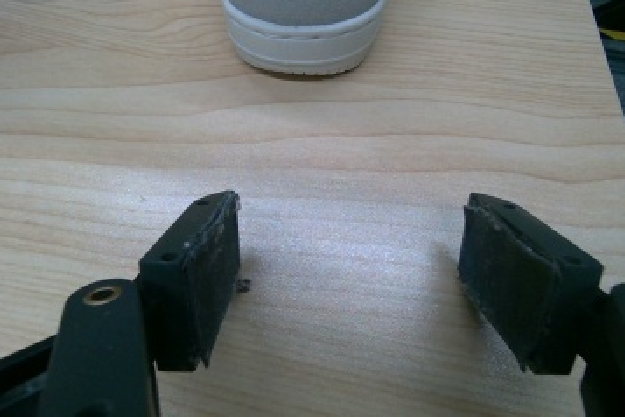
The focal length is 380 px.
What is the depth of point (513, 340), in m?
0.075
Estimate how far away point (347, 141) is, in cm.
12.8
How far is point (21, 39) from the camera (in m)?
0.152
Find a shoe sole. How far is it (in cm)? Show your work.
Pixel: (324, 49)
Endpoints: (230, 35), (375, 35)
Size in the image = 375 − 230 = 145 px
Real size ≈ 5.1 cm
Depth = focal length × real size / size in the image = 380 × 5.1 / 145 = 13.4 cm
